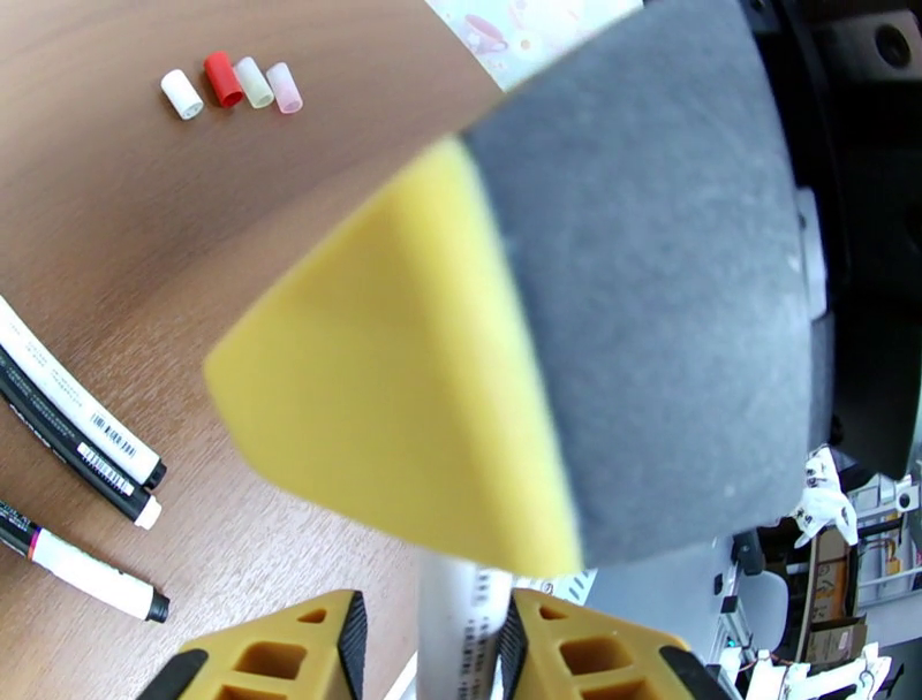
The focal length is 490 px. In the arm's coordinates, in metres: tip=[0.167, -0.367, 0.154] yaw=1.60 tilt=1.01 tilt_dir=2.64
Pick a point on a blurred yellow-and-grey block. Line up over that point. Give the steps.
Blurred yellow-and-grey block: at (519, 322)
Going straight down, the gripper lands at: (242, 554)
Gap right in the image ≈ -0.045 m, after correcting for the viewing angle (in raw pixels, the point is right of the landing spot)
Gap up in the image ≈ 0.028 m
Image right, in the arm's axes = (cos(yaw), sin(yaw)) = (cos(1.60), sin(1.60)) = (-0.029, 1.000)
Image up, in the arm's axes = (-sin(yaw), cos(yaw)) = (-1.000, -0.029)
Move = gap right × image right + gap up × image up = -0.045 × (-0.029, 1.000) + 0.028 × (-1.000, -0.029) = (-0.027, -0.046) m
New position = tip + move = (0.167, -0.367) + (-0.027, -0.046) = (0.140, -0.413) m
Distance to move = √((-0.027)² + (-0.046)²) = 0.053 m
Lined up to begin with (within 0.02 m)? 0.053 ≥ 0.02, so no
